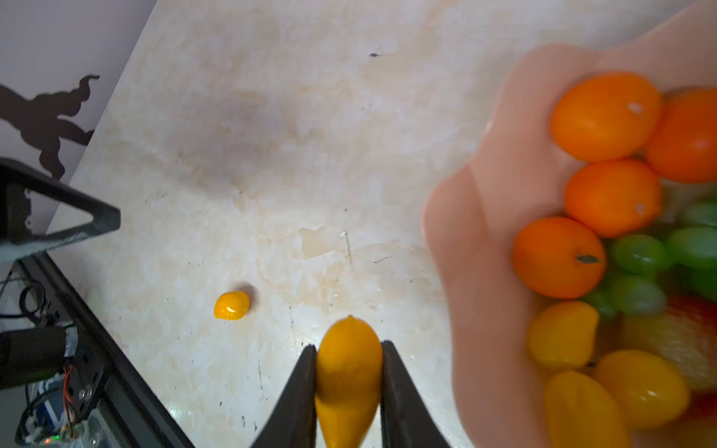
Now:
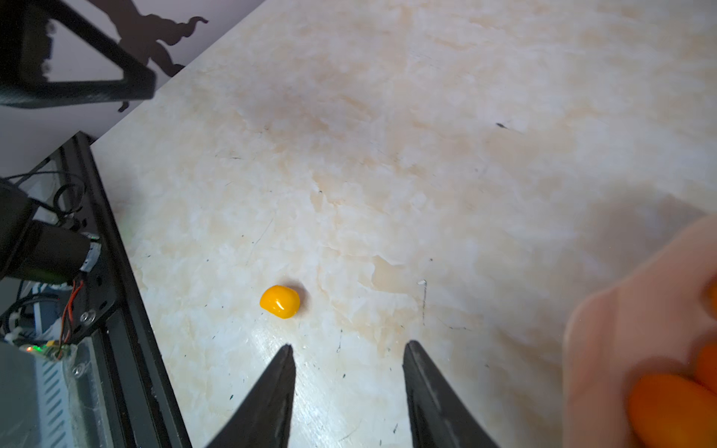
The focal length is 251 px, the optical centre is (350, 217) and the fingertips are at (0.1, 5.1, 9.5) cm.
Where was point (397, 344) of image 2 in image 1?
[336, 297]
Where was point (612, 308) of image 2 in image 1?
[473, 184]
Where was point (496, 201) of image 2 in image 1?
[386, 130]
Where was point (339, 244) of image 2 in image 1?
[268, 232]
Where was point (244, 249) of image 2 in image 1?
[194, 274]
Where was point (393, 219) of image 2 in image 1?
[305, 188]
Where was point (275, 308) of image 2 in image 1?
[228, 314]
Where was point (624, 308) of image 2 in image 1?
[481, 180]
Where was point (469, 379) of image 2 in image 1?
[400, 299]
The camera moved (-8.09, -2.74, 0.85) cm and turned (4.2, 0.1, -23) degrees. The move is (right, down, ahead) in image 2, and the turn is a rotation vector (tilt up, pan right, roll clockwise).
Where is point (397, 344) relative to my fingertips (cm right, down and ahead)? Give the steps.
Same point in image 1: (336, 297)
Lens distortion: small
Without the rotation = (336, 297) rotated by (-4.2, -0.1, 23) degrees = (301, 305)
Disparity in x = 301 - 397 = -96 px
Pixels from centre = 301 - 350 = -49 px
Depth = (focal length · move right - pixels from centre · move ahead) / disparity = (251 · (-8.09) - (-49) · 0.85) / (-96) = (-2030.59 - (-41.65)) / (-96) = -1988.94 / (-96) = 20.7 cm
Right of the camera ≈ 3.9 cm
Down from the camera ≈ 9.8 cm
From the fingertips = (right, down, depth) - fingertips = (3.9, 9.8, 20.7) - (0.1, 5.1, 9.5) = (3.8, 4.7, 11.2) cm
Between the fingers? no
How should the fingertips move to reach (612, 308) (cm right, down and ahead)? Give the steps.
Same point in image 1: (473, 184)
Lens distortion: small
Without the rotation = (473, 184) rotated by (-4.2, -0.1, 23) degrees = (472, 253)
Disparity in x = 472 - 612 = -140 px
Pixels from centre = 472 - 350 = 122 px
Depth = (focal length · move right - pixels from centre · move ahead) / disparity = (251 · (-8.09) - 122 · 0.85) / (-140) = (-2030.59 - 103.7) / (-140) = -2134.29 / (-140) = 15.2 cm
Right of the camera ≈ 15.9 cm
Down from the camera ≈ 5.2 cm
From the fingertips = (right, down, depth) - fingertips = (15.9, 5.2, 15.2) - (0.1, 5.1, 9.5) = (15.8, 0.1, 5.7) cm
Between the fingers? no
